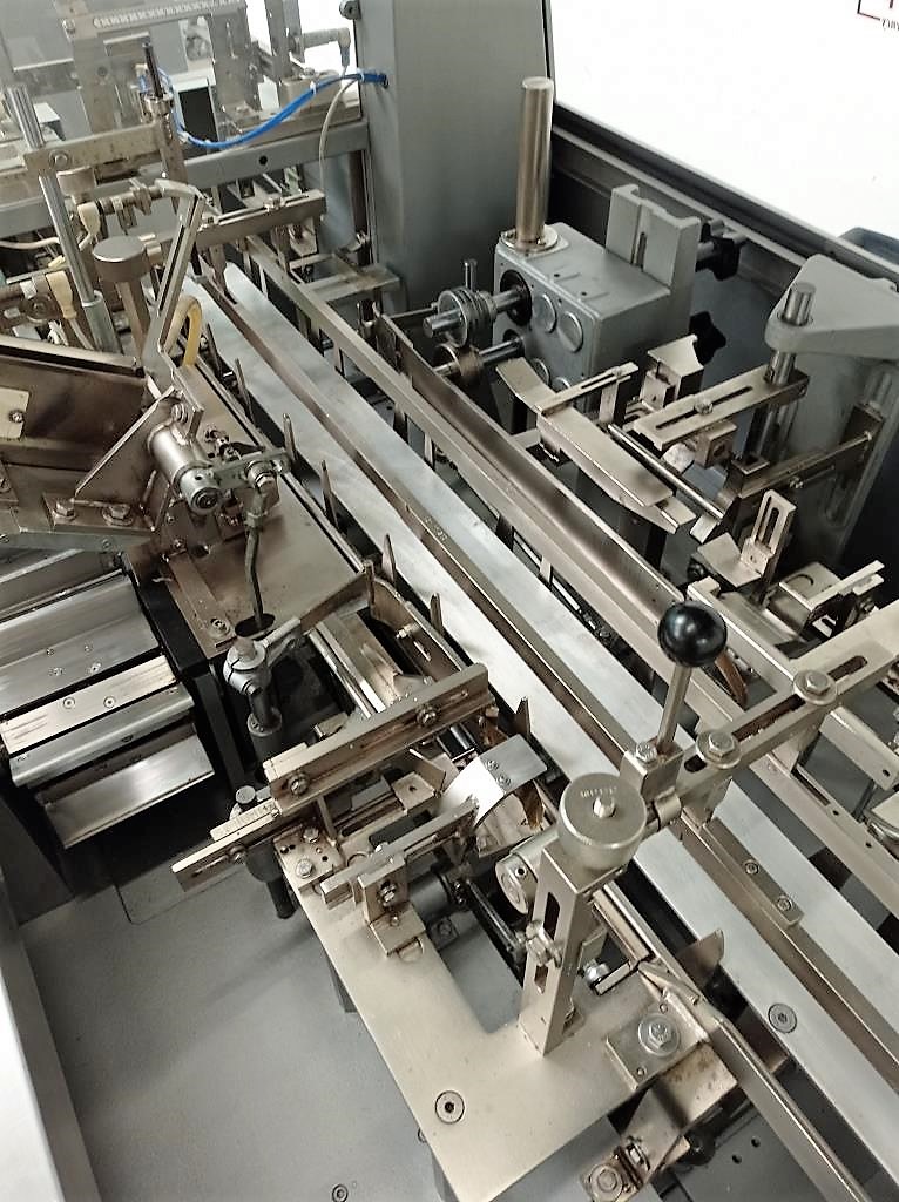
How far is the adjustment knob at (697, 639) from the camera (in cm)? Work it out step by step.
Endpoints: (657, 635), (728, 635)
Physical size ~ 3.4 cm
Apparent size = 728 - 657 = 71 px
Focal length ~ 970 px
Distance from the camera = focal length * physical size / apparent size = 970 * 3.4 / 71 = 46.5 cm
